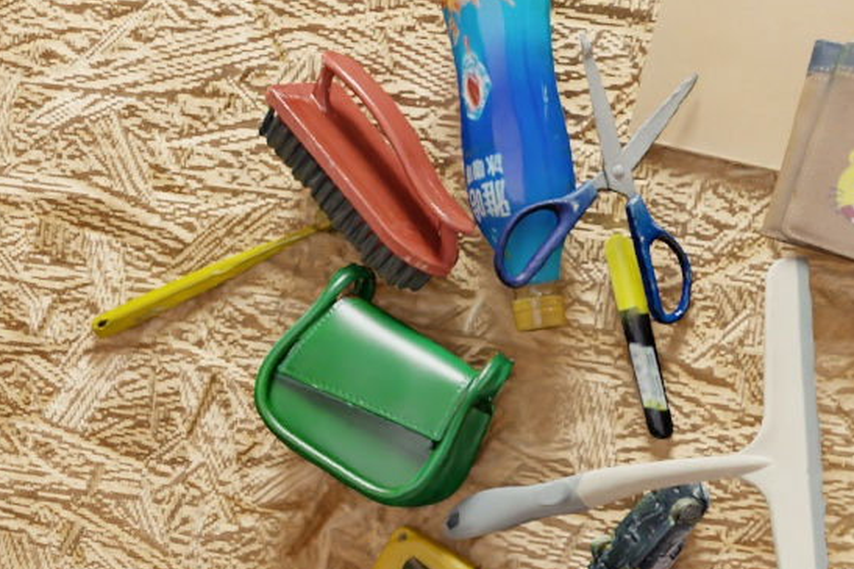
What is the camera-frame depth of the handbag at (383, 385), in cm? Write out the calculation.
Edges: (282, 336), (475, 459)
Physical size parallel to the image plane: about 13.8 cm
Apparent size = sqrt((475 - 282)^2 + (459 - 336)^2) = 229 px
Focal length: about 1430 px
Depth = focal length * physical size / apparent size = 1430 * 13.8 / 229 = 86.2 cm
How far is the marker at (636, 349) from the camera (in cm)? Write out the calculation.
Edges: (616, 235), (662, 438)
Physical size parallel to the image plane: about 12.4 cm
Apparent size = sqrt((662 - 616)^2 + (438 - 235)^2) = 208 px
Depth = focal length * physical size / apparent size = 1430 * 12.4 / 208 = 85.2 cm
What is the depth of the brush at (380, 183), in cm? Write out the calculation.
Edges: (298, 83), (447, 275)
Physical size parallel to the image plane: about 14.3 cm
Apparent size = sqrt((447 - 298)^2 + (275 - 83)^2) = 243 px
Depth = focal length * physical size / apparent size = 1430 * 14.3 / 243 = 84.2 cm
